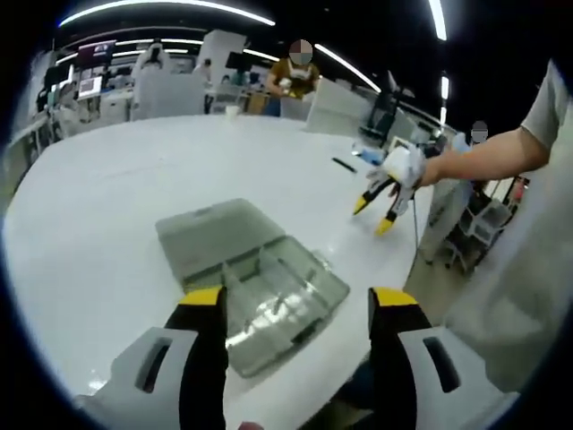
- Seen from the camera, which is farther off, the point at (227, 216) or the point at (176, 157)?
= point at (176, 157)
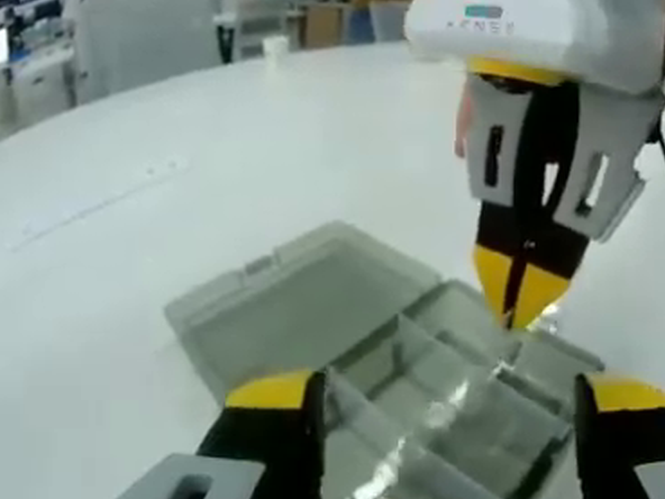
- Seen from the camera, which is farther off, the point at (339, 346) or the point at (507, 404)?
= point at (339, 346)
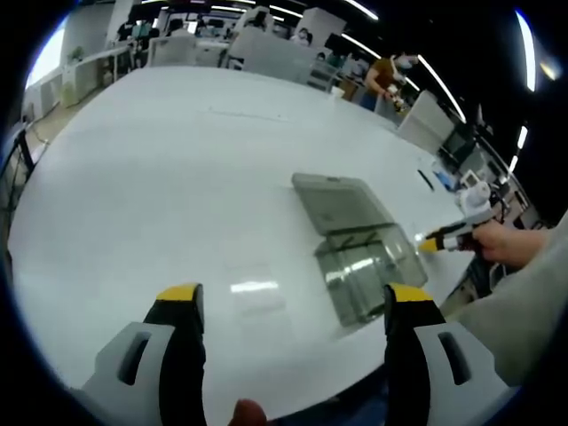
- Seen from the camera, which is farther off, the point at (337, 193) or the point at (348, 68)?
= point at (348, 68)
